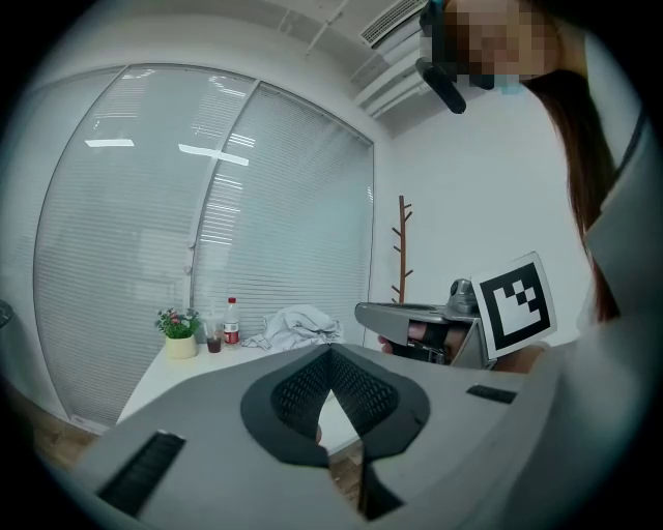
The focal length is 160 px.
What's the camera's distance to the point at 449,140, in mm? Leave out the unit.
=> 888
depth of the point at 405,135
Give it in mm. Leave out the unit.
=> 1199
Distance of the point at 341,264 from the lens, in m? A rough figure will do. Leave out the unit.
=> 1.00
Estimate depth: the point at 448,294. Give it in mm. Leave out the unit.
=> 859
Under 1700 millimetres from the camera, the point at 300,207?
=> yes
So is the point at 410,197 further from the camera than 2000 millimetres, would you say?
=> no
